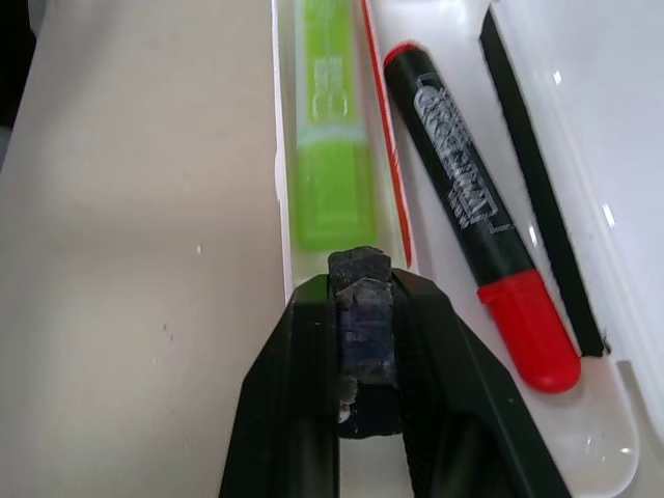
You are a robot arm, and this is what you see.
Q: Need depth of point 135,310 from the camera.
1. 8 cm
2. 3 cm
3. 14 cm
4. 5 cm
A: 3
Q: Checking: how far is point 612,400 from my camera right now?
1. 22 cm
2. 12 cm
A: 2
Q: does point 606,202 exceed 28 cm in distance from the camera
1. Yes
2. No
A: 2
